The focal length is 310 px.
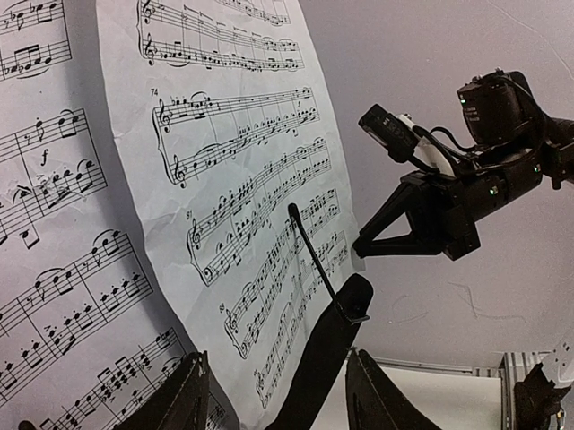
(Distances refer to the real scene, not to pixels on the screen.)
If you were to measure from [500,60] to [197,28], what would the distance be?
1.663ft

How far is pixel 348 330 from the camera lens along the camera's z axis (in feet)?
0.72

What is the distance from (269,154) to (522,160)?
227mm

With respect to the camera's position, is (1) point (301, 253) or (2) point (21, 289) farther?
(1) point (301, 253)

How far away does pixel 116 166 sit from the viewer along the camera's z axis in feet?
0.32

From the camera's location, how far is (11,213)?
64 millimetres

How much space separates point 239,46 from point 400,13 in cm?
43.1

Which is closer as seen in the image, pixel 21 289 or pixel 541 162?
pixel 21 289

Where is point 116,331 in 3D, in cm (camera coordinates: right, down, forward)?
(-5.7, 4.3, 9.2)

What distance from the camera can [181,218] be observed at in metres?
0.12

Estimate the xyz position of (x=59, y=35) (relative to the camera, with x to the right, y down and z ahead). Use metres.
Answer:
(-0.073, -0.058, 0.072)

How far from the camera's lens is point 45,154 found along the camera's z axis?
0.241 ft

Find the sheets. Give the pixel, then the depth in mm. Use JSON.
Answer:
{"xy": [232, 180], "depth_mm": 148}

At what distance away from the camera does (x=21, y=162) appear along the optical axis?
0.219 ft

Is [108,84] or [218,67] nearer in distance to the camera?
[108,84]

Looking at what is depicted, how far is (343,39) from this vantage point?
0.49 m

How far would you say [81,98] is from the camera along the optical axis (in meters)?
0.08

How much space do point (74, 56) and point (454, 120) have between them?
0.54m
